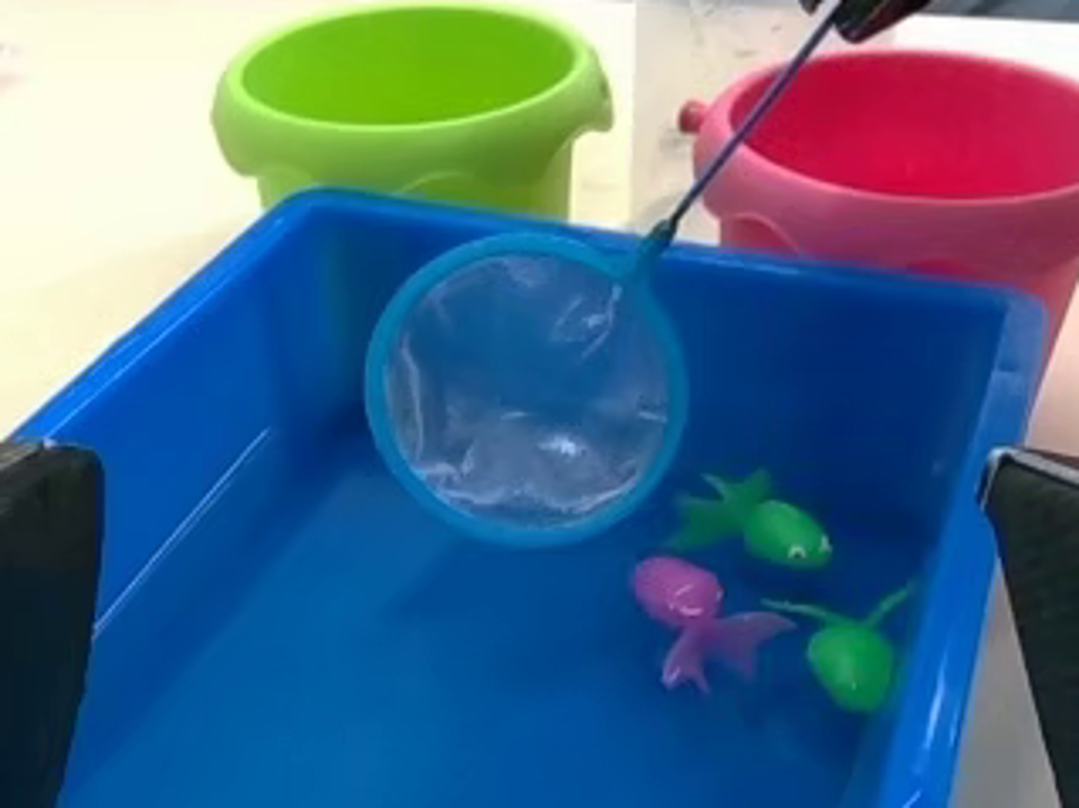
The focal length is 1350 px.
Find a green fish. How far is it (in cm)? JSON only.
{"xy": [779, 532], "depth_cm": 30.2}
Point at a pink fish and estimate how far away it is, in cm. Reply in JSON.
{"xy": [671, 589], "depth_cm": 29.9}
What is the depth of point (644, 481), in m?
0.300
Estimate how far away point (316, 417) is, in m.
0.355
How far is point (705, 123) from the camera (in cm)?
31.9
